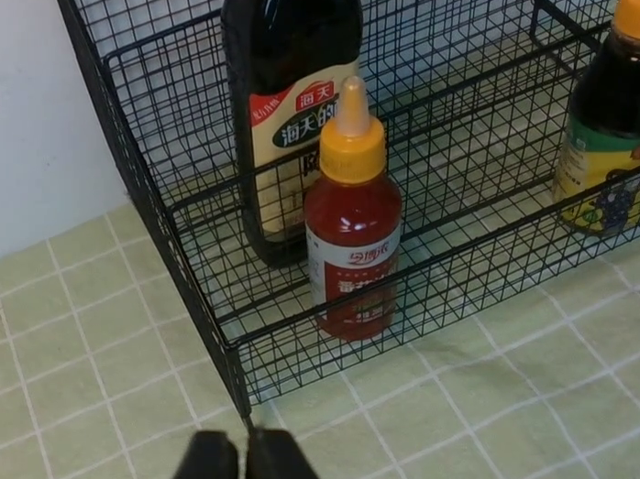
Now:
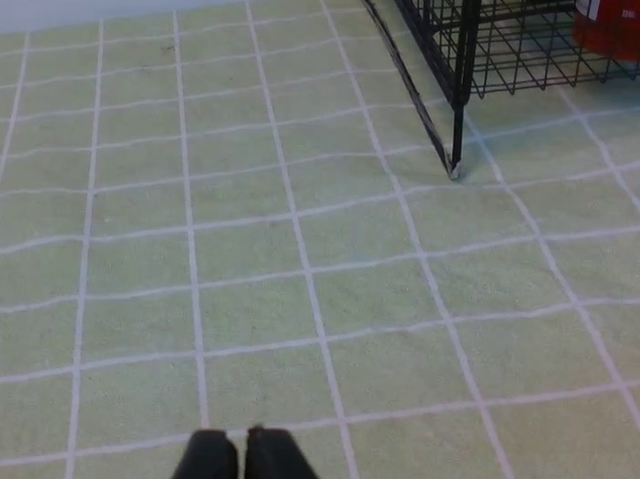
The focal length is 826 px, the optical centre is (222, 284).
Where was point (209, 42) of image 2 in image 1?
[29, 303]
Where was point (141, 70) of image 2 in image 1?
out of view
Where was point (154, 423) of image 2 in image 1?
out of view
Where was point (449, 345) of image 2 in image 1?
out of view
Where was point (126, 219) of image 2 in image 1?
out of view
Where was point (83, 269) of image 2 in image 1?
out of view
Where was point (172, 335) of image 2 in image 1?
out of view
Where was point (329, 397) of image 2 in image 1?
out of view
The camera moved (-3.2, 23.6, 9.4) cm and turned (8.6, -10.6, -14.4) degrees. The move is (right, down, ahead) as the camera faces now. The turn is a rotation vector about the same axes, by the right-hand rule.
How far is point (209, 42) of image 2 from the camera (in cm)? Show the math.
Match in image 1: (29, 303)
Lens distortion: small
Corrected for the turn = (29, 303) rotated by (-8.6, 10.6, 14.4) degrees = (169, 396)
Disparity in y = 396 - 42 = 354 px
Pixels from centre = 396 - 284 = 112 px
Depth = (focal length * move down - pixels from centre * move ahead) / disparity = (826 * 23.6 - 112 * 9.4) / 354 = (19493.6 - 1052.8) / 354 = 18440.8 / 354 = 52.1 cm
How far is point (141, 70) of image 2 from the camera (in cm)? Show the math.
Match in image 1: out of view, so can't triangulate
Estimated depth ~ 50.0 cm
